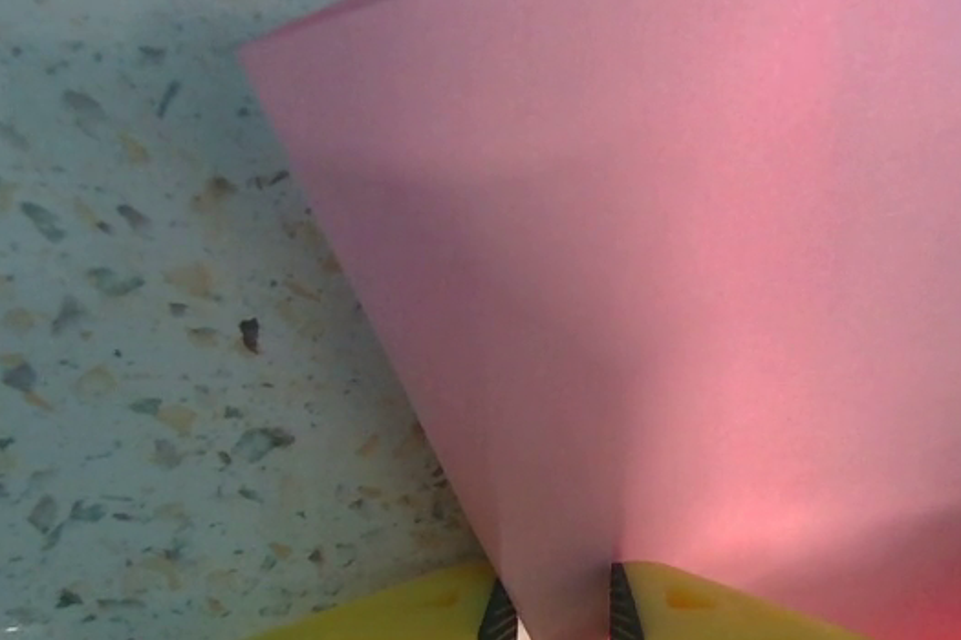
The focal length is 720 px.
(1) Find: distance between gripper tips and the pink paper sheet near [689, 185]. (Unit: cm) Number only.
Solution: 5.5
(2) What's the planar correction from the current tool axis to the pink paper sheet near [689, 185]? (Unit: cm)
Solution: right by 1.5 / up by 4.9
